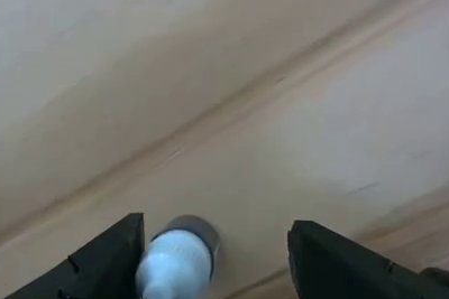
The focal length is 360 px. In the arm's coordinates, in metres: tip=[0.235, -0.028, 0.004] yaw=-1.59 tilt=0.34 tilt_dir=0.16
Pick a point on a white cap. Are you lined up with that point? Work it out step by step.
White cap: pixel (175, 269)
Where the gripper would land: (220, 225)
Gap right in the image ≈ -0.011 m
Gap up in the image ≈ -0.003 m
Image right, in the arm's axes = (cos(yaw), sin(yaw)) = (cos(-1.59), sin(-1.59)) = (-0.019, -1.000)
Image up, in the arm's axes = (-sin(yaw), cos(yaw)) = (1.000, -0.019)
Move = gap right × image right + gap up × image up = -0.011 × (-0.019, -1.000) + (-0.003) × (1.000, -0.019) = (-0.003, 0.011) m
Goal = tip + move = (0.235, -0.028) + (-0.003, 0.011) = (0.232, -0.017) m
Length of the move = √((-0.003)² + 0.011²) = 0.011 m
Lined up (within 0.02 m)? 0.011 < 0.02, so yes
